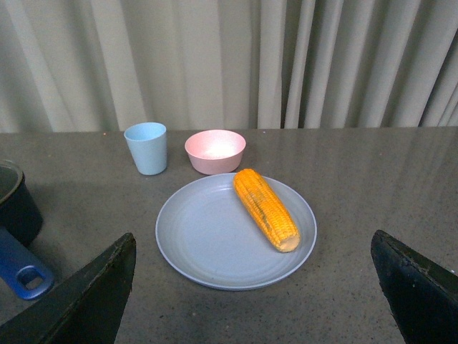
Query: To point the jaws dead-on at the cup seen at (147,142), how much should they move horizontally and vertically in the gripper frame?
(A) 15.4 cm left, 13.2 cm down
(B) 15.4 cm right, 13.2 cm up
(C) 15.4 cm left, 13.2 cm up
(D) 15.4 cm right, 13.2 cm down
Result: (A) 15.4 cm left, 13.2 cm down
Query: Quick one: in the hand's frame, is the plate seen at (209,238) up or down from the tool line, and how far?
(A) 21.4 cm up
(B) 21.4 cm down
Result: (B) 21.4 cm down
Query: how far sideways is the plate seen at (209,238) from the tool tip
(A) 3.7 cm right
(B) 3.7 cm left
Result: (B) 3.7 cm left
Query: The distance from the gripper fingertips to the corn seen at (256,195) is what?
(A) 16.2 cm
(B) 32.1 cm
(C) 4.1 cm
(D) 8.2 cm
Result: (B) 32.1 cm
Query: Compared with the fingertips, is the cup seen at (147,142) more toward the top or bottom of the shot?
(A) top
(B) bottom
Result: (A) top
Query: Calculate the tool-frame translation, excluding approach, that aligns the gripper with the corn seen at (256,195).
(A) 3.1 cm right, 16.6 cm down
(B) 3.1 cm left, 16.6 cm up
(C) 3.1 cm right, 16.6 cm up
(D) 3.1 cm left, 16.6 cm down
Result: (A) 3.1 cm right, 16.6 cm down
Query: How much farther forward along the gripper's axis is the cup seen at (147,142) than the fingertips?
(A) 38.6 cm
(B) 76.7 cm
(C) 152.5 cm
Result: (A) 38.6 cm
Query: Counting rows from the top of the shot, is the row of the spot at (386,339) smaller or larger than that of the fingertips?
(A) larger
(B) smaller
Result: (A) larger
